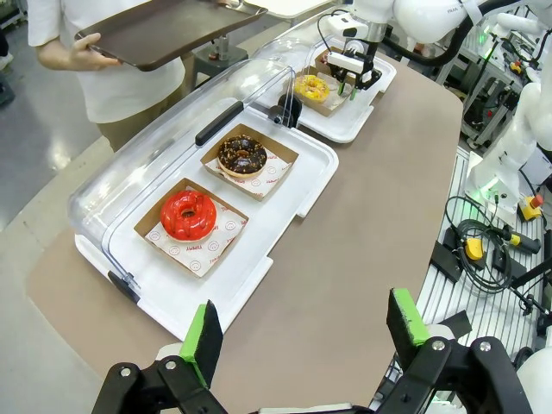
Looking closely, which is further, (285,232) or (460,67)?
(460,67)

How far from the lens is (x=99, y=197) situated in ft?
1.13

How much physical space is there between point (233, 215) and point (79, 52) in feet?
1.44

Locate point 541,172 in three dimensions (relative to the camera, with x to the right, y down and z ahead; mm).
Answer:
(1879, -268, 1621)

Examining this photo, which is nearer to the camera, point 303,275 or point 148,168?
point 148,168

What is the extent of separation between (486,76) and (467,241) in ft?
5.35

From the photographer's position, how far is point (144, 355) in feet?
1.32

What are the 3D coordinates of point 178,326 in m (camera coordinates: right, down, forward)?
(-0.137, 0.164, 0.409)

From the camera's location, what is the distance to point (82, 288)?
43.6 cm

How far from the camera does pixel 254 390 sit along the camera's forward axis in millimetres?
399

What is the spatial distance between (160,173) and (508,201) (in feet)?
3.30

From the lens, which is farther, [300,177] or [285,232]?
[300,177]

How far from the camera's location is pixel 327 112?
697 millimetres

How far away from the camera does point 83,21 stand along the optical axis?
0.50m

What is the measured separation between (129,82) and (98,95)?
0.295 ft

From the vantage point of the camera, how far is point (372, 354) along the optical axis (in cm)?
44.8

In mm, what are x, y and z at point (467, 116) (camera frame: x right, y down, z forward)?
(1609, -796, 2200)

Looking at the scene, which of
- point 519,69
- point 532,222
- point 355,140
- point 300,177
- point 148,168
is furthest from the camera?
point 519,69

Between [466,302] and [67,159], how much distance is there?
208.2cm

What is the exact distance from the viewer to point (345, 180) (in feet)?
2.04

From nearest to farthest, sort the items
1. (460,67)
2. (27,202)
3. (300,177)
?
(300,177)
(27,202)
(460,67)

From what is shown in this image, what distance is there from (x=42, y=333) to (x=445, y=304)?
1.60 meters

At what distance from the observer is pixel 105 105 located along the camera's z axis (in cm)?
70.1
